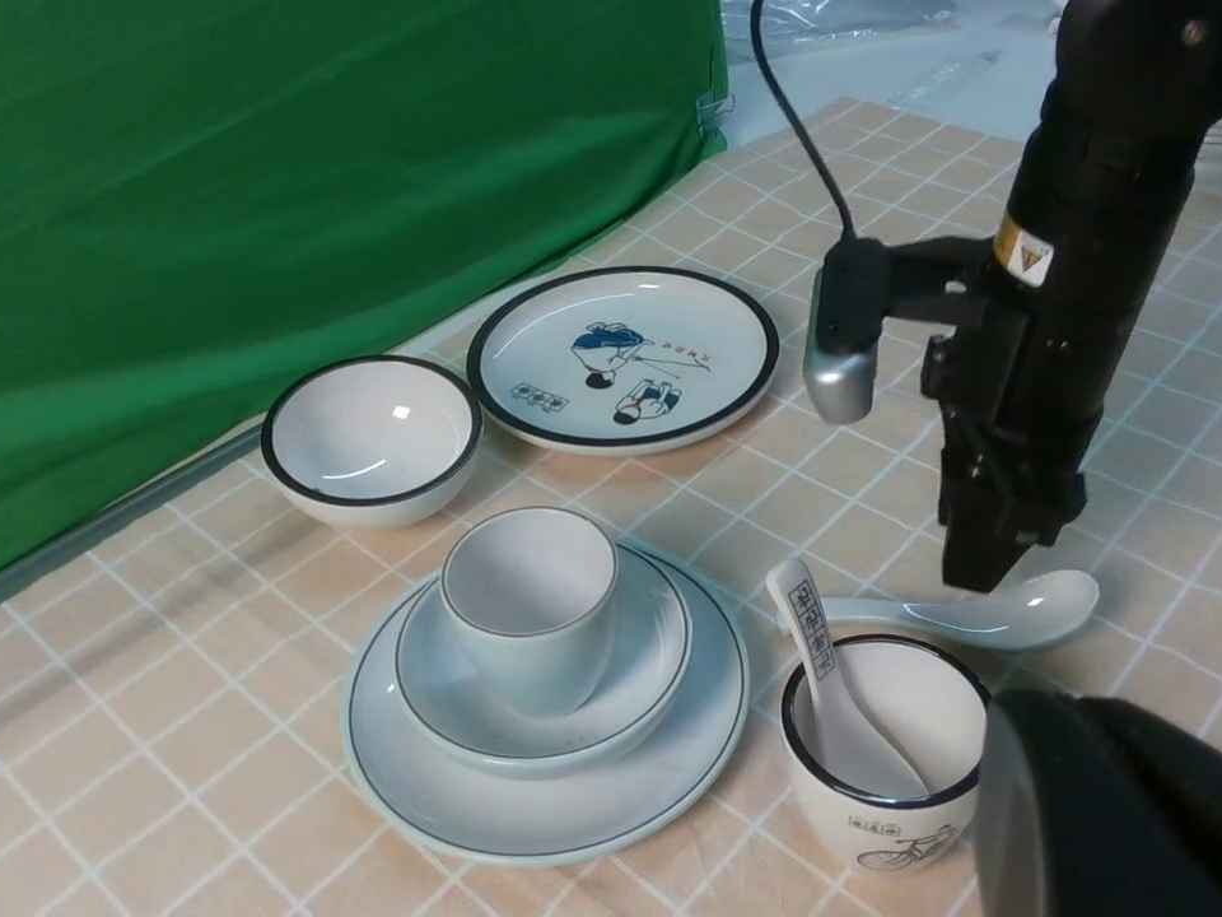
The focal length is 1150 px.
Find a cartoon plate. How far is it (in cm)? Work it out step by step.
Pixel: (620, 361)
Endpoints: (467, 361), (775, 361)
Size in the image = 775 - 467 = 308 px
Actual size: about 18.5 cm
Distance = focal length * actual size / size in the image = 1150 * 18.5 / 308 = 69.1 cm
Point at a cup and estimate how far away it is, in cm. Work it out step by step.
Pixel: (530, 568)
Endpoints: (529, 507), (529, 715)
Size in the image = 715 - 507 = 208 px
Actual size: about 8.8 cm
Distance = focal length * actual size / size in the image = 1150 * 8.8 / 208 = 48.7 cm
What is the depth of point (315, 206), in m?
0.68
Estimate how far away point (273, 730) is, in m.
0.52
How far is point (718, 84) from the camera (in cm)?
89.3
